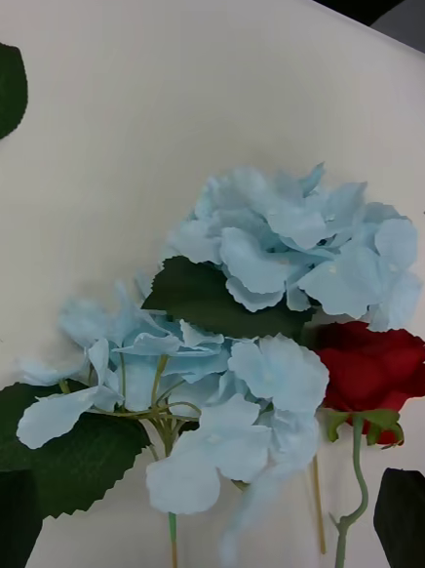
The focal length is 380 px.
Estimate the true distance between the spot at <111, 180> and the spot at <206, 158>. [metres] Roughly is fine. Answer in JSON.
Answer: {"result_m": 0.07}
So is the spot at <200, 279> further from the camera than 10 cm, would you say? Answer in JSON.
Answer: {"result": true}
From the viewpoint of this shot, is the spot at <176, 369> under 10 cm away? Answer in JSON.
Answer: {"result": false}
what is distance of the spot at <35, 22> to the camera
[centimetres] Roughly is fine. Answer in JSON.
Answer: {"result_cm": 24}
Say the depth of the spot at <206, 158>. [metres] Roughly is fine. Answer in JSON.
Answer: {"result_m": 0.28}
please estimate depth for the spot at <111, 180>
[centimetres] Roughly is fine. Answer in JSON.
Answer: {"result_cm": 25}
